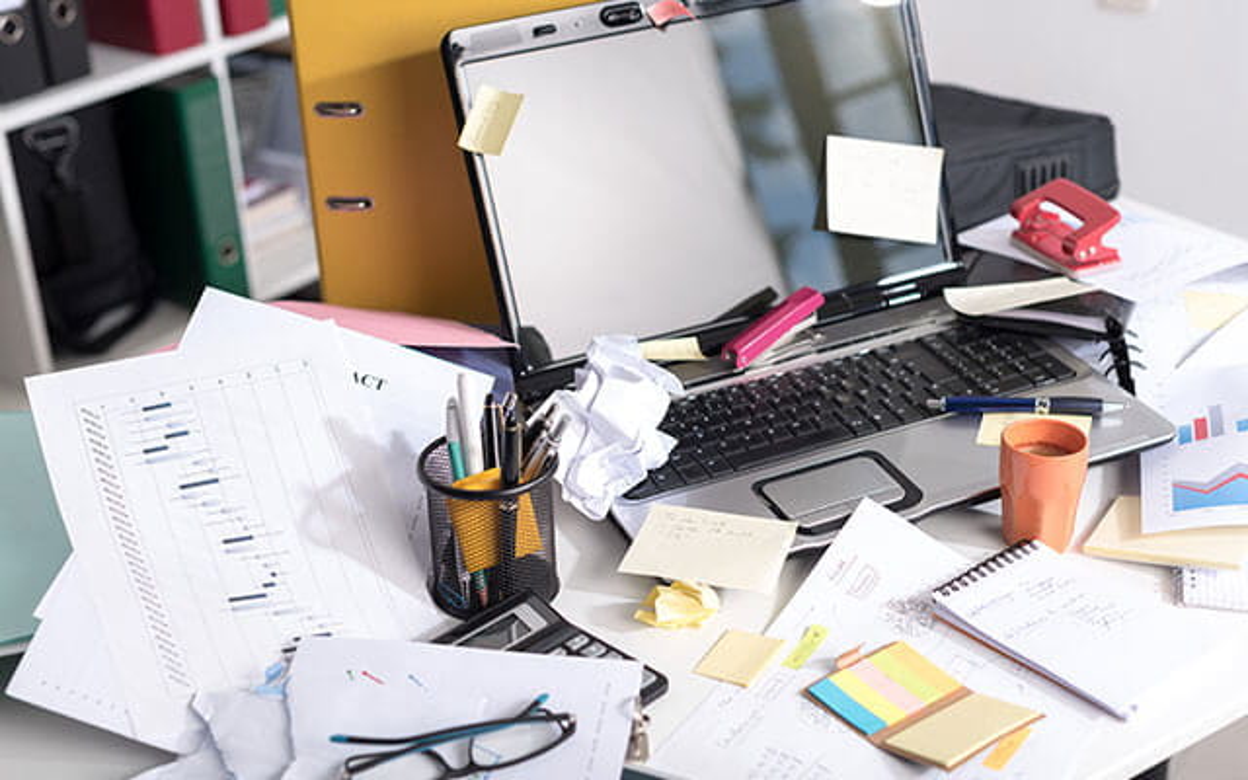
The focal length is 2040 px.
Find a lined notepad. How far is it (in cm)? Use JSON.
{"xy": [1071, 624], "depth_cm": 124.8}
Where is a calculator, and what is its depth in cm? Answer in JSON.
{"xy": [541, 636], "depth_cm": 124.0}
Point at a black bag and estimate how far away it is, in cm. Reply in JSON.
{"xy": [80, 229], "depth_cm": 236.0}
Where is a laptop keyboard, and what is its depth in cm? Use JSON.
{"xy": [841, 400], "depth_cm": 144.0}
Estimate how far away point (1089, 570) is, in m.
1.31
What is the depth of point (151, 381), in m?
1.29
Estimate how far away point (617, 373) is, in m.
1.37
